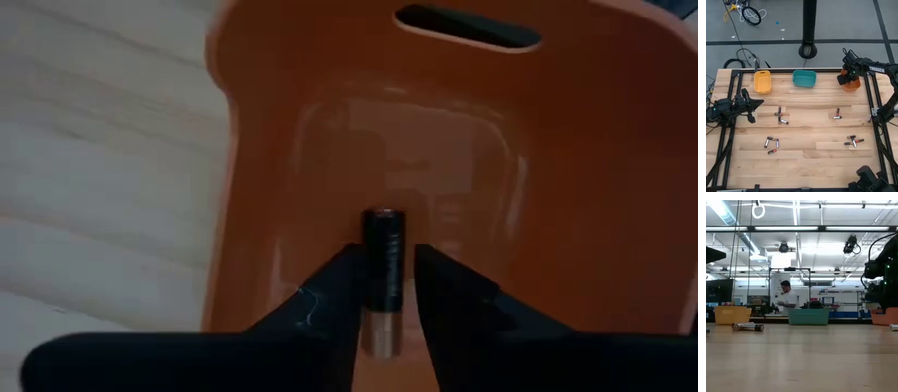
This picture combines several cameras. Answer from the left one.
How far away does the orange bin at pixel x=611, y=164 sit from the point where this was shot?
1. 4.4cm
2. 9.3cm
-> 2
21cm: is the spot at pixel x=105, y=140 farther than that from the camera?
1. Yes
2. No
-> 2
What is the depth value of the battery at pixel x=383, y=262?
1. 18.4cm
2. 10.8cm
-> 2
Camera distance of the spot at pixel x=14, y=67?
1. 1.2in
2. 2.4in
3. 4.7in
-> 3
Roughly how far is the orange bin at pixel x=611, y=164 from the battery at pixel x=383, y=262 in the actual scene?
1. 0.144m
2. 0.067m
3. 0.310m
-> 2
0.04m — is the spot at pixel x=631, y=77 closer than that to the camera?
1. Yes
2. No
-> 2
